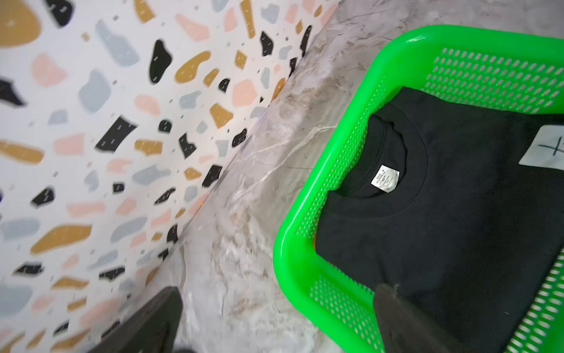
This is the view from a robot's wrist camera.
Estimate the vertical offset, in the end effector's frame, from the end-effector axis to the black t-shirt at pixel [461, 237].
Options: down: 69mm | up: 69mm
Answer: down: 69mm
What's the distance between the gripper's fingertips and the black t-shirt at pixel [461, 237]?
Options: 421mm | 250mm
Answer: 250mm
